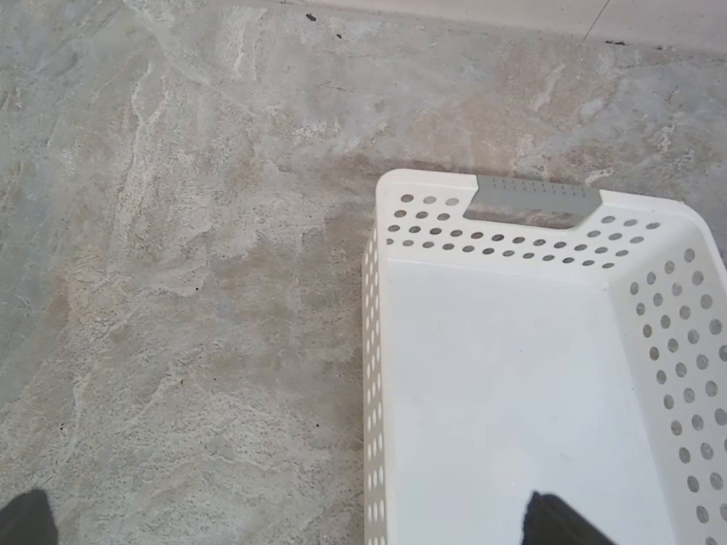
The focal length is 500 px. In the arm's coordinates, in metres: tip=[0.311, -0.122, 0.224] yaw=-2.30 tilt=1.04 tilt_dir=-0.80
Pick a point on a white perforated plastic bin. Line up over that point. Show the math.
White perforated plastic bin: at (563, 367)
Where the gripper would land: (256, 532)
Gap right in the image ≈ 0.203 m
Gap up in the image ≈ 0.088 m
Image right, in the arm's axes = (cos(yaw), sin(yaw)) = (cos(-2.30), sin(-2.30)) = (-0.666, -0.746)
Image up, in the arm's axes = (-sin(yaw), cos(yaw)) = (0.746, -0.666)
Move = gap right × image right + gap up × image up = 0.203 × (-0.666, -0.746) + 0.088 × (0.746, -0.666) = (-0.070, -0.210) m
Target = tip + move = (0.311, -0.122) + (-0.070, -0.210) = (0.241, -0.332) m
Distance to move = √((-0.070)² + (-0.210)²) = 0.221 m
Lined up already (within 0.02 m)? 0.221 ≥ 0.02, so no
